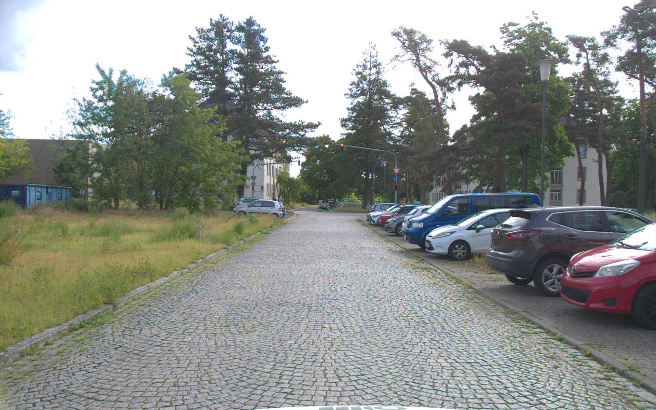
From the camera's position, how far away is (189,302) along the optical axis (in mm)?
8540

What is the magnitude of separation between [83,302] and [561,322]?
22.0 ft

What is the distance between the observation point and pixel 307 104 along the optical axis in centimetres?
6383

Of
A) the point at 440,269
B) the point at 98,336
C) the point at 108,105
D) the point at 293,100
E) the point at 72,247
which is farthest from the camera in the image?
the point at 293,100

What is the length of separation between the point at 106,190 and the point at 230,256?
26206 mm

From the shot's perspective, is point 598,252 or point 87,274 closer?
point 598,252

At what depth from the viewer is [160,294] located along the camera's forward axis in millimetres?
9716

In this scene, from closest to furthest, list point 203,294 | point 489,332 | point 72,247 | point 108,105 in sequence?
1. point 489,332
2. point 203,294
3. point 72,247
4. point 108,105

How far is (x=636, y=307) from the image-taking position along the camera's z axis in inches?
289

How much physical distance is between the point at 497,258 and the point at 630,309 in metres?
3.45

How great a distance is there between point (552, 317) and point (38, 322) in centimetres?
700

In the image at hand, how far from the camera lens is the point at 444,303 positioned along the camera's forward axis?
8830mm

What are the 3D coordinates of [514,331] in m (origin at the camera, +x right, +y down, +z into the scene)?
(2.40, 1.65, 7.33)

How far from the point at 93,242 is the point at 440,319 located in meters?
12.4

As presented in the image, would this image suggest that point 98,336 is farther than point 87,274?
No

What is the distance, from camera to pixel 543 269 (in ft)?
32.7

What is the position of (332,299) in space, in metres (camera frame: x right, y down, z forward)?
(-0.02, 1.48, 8.81)

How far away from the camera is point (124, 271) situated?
1008 cm

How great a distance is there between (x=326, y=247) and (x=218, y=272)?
287 inches

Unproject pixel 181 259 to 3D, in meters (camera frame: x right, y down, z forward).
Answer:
(-3.70, 1.34, 13.43)

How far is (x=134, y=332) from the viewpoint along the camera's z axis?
6603 mm

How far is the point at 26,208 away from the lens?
3293cm

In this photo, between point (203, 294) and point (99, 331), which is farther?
point (203, 294)
